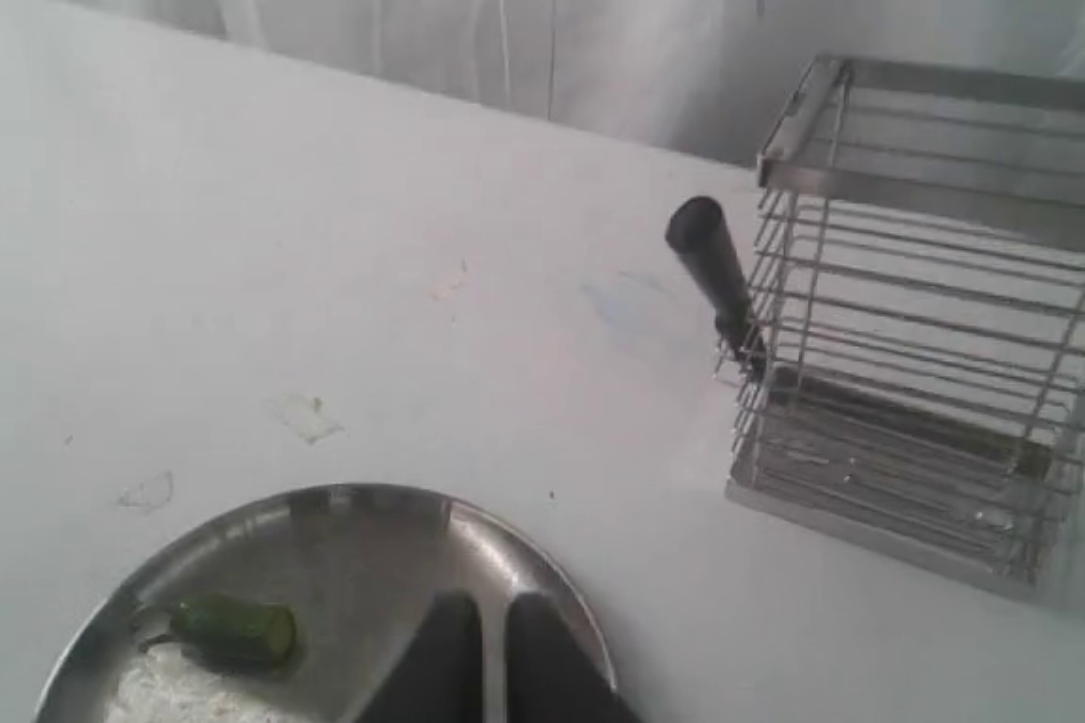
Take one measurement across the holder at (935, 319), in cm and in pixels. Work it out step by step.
Actual size ≈ 24.9 cm
Edge pixels: (874, 61), (874, 550)
Size in the image = 550 - 61 = 489 px
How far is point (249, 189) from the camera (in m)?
0.786
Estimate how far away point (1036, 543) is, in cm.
49.3
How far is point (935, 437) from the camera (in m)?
0.543
